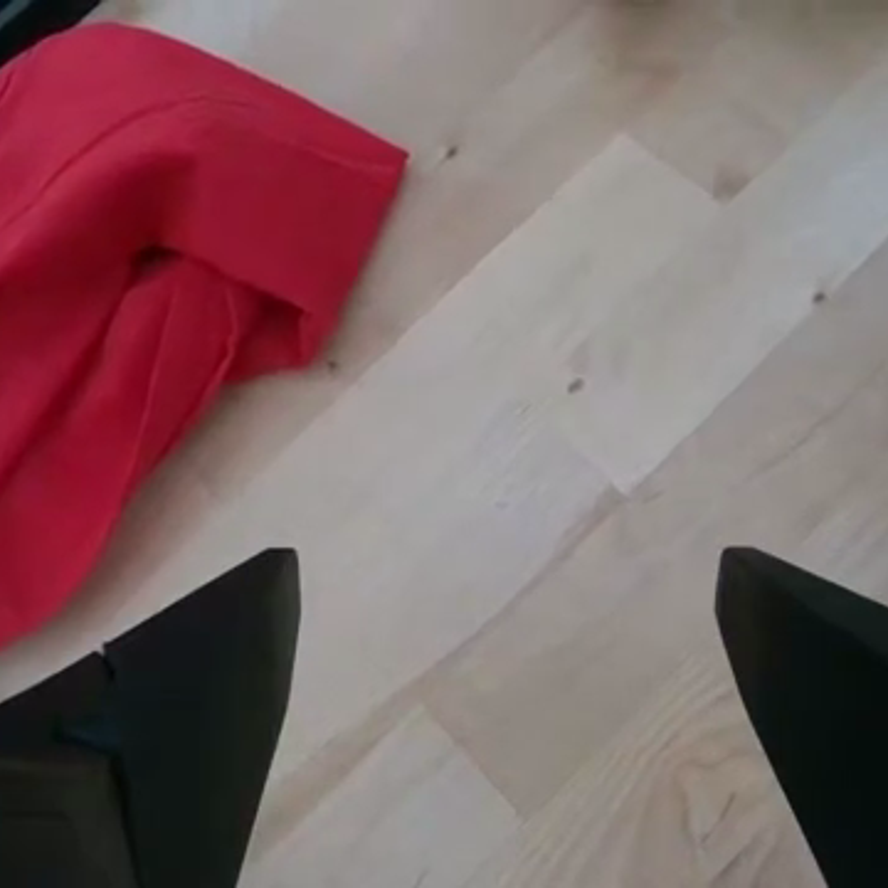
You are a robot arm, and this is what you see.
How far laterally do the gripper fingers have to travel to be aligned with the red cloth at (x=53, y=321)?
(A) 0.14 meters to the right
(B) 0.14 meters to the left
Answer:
B
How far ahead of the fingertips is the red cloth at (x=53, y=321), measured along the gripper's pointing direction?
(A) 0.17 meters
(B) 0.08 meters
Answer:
A
